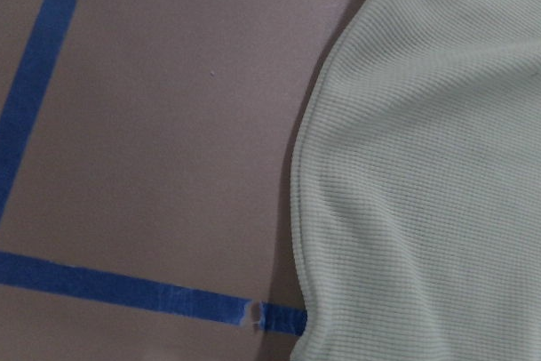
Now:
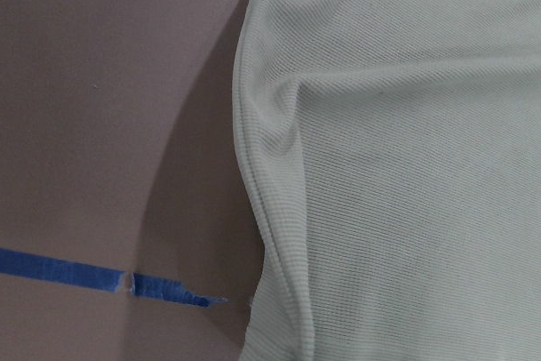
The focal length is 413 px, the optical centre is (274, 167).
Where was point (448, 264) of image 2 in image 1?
out of view
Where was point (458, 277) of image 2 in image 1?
out of view
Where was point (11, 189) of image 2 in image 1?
[120, 200]
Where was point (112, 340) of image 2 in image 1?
out of view
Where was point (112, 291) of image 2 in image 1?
[237, 324]
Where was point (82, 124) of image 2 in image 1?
[198, 118]
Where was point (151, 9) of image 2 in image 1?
out of view
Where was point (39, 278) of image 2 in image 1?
[154, 310]
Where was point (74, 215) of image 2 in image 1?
[192, 231]
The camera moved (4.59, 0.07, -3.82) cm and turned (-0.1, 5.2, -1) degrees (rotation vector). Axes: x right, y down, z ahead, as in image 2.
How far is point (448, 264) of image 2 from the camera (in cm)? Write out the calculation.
Match in image 1: out of view, so can't triangulate
Estimated depth: about 27.7 cm
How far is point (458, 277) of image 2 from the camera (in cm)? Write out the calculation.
Match in image 1: out of view, so can't triangulate
Estimated depth: about 28.1 cm
